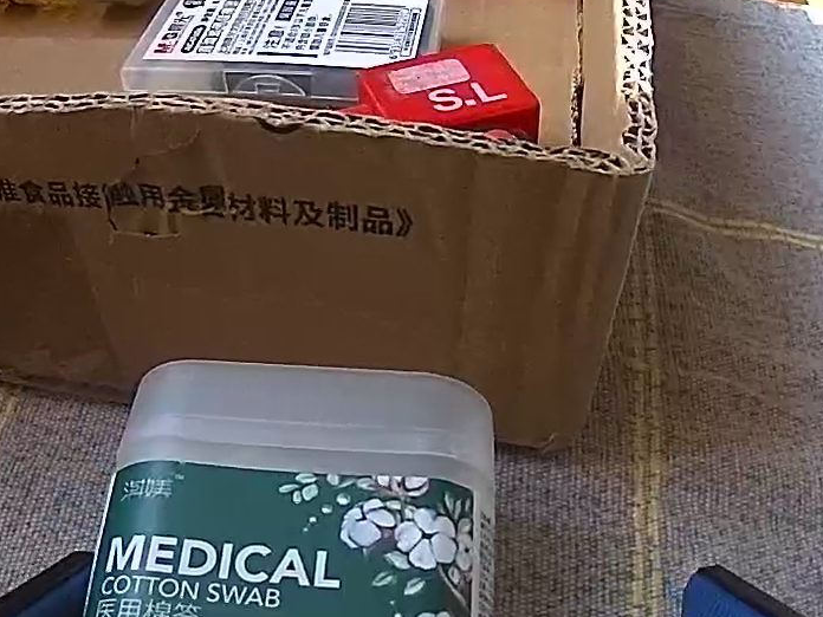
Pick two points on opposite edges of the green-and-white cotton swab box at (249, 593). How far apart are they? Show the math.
Actual size ≈ 6.0 cm
Endpoints: (89, 586), (486, 604)
Apparent size = √((486 - 89)² + (604 - 586)²) = 397 px
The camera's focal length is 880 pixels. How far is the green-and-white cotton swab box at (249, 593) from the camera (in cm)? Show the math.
Depth = focal length · actual size / apparent size = 880 · 6.0 / 397 = 13.3 cm
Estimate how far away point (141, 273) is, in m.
0.158
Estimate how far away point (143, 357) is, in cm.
17.8
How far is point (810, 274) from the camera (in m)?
0.231
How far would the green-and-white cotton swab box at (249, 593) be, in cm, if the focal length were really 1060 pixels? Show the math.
Depth = focal length · actual size / apparent size = 1060 · 6.0 / 397 = 16.0 cm
